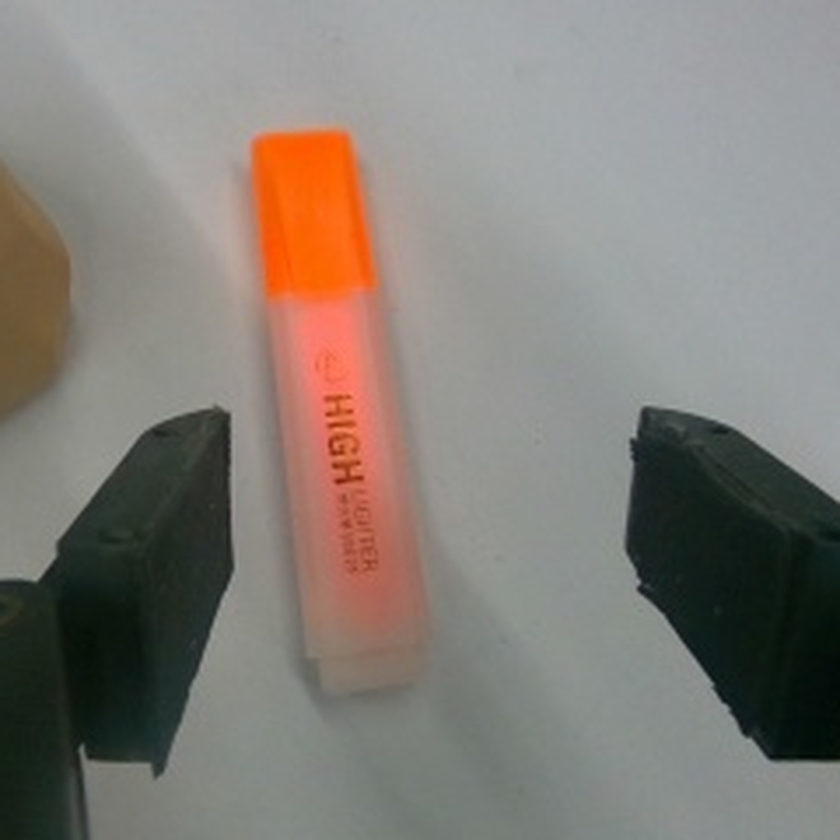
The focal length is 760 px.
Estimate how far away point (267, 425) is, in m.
0.167
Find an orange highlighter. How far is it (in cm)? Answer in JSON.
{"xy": [348, 425], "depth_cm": 15.4}
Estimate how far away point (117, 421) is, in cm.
16.3
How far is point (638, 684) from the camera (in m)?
0.162
